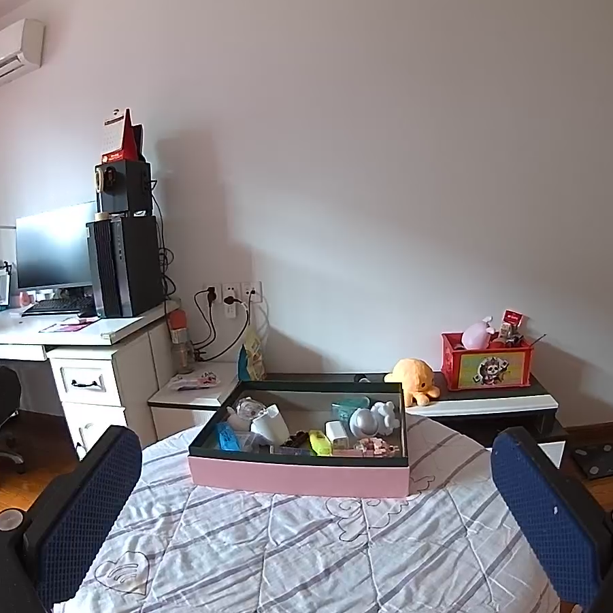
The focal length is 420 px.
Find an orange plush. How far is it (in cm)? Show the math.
Location: (413, 375)
Edge pixels: (398, 362), (429, 401)
Apparent size = sqrt((429 - 398)^2 + (401 - 362)^2) = 50 px
Physical size ≈ 17.1 cm
Distance from the camera = focal length * physical size / apparent size = 420 * 17.1 / 50 = 143.6 cm
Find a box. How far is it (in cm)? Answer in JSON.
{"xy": [304, 403], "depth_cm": 69.4}
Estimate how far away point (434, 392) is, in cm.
137.6
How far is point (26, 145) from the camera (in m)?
1.663
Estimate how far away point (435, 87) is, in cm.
142.7
